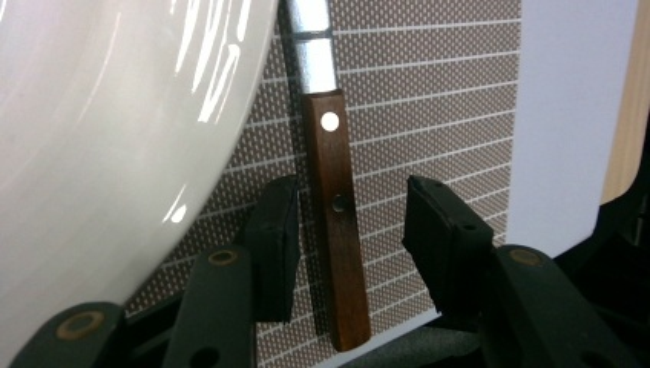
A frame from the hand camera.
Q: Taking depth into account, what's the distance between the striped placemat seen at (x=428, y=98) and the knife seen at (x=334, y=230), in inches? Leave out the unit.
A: 2.6
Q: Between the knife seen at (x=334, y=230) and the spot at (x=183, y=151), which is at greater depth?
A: knife seen at (x=334, y=230)
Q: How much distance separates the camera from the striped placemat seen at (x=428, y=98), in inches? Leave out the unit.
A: 5.2
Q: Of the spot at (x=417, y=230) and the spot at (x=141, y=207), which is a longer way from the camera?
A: spot at (x=417, y=230)
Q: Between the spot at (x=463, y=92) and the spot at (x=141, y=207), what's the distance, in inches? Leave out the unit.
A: 5.0
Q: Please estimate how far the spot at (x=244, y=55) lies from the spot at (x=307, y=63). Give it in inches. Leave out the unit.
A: 1.5
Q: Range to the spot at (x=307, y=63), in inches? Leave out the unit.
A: 4.0
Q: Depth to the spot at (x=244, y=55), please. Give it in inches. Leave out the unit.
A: 2.6
